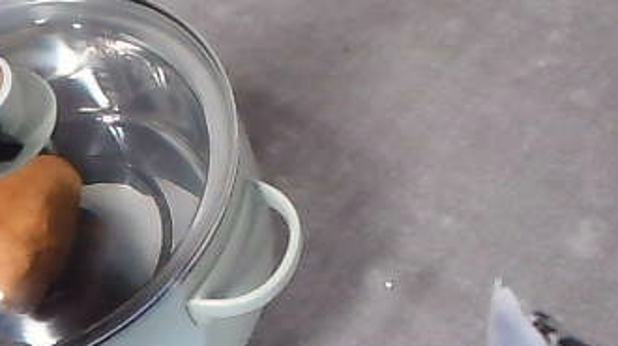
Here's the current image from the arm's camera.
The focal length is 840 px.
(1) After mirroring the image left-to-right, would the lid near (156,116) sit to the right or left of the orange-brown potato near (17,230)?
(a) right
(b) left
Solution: b
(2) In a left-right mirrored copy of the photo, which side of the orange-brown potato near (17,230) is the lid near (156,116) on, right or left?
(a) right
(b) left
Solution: b
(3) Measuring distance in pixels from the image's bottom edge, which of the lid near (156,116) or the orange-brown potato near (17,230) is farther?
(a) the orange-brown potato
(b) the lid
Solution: b
